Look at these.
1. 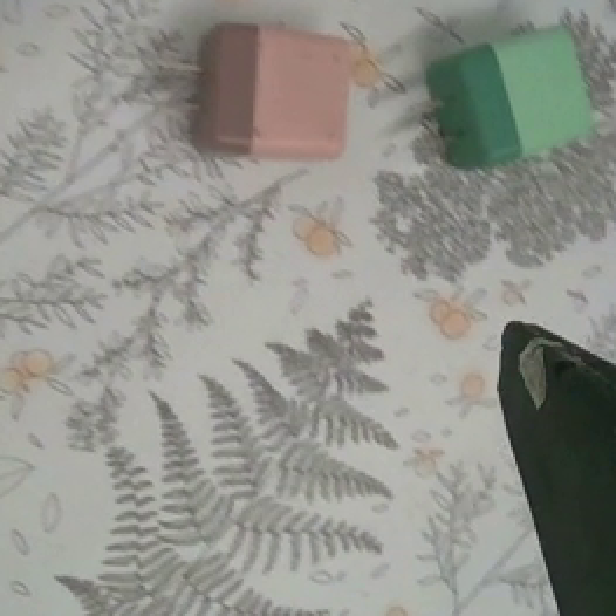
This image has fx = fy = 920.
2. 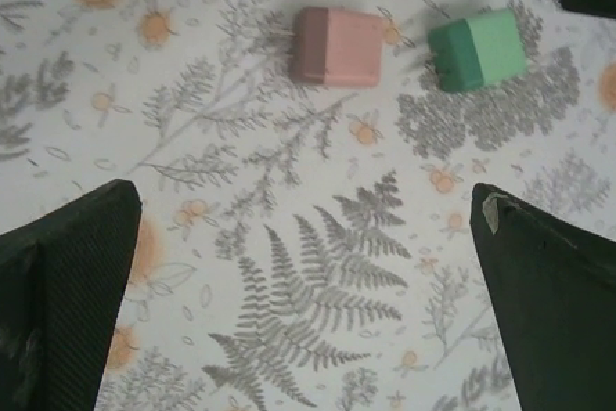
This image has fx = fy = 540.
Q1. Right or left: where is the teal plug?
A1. Right

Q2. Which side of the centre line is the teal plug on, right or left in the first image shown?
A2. Right

